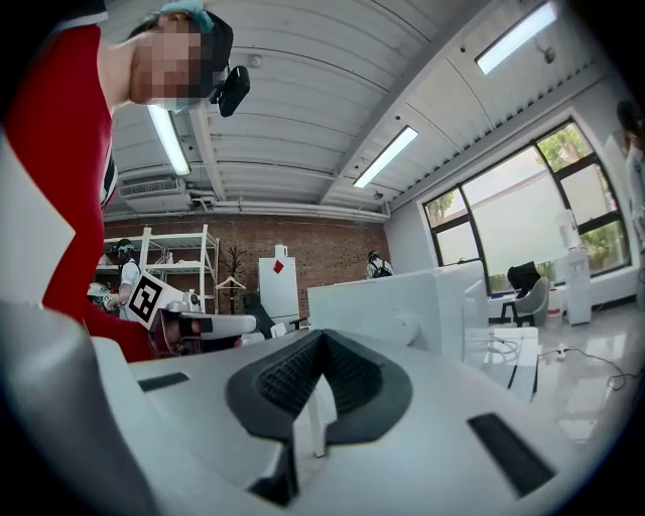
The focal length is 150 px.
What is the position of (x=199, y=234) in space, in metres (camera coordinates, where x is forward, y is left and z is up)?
(1.745, 1.713, 0.286)

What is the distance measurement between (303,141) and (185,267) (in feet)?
7.538

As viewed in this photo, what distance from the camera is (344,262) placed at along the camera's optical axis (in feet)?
10.350

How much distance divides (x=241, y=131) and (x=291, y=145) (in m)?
0.672

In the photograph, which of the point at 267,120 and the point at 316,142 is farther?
the point at 316,142

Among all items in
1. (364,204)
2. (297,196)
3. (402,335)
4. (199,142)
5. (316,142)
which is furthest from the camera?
(364,204)

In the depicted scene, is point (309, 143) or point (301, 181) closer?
point (309, 143)

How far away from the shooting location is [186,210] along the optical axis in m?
2.131

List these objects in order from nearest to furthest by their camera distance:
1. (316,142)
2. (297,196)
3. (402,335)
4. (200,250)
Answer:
1. (402,335)
2. (316,142)
3. (200,250)
4. (297,196)

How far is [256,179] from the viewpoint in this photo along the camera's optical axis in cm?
230.0

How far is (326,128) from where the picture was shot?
5.131 feet

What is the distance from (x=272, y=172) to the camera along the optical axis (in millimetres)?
2213

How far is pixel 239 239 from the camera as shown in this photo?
253.1cm

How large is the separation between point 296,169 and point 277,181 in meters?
0.450

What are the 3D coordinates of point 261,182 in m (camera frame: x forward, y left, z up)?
(2.385, 1.073, 1.250)

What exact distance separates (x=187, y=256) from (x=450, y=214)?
493.2 cm

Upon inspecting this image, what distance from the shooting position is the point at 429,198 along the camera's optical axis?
2.759m

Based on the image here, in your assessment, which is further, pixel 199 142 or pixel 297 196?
pixel 297 196

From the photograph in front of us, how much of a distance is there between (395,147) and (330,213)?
174.6 cm

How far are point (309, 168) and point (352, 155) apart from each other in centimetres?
73.7

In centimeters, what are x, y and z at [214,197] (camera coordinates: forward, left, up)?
(213.9, 183.1, 97.3)

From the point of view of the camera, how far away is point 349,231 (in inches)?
133.14

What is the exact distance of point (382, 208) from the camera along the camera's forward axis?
141.03 inches
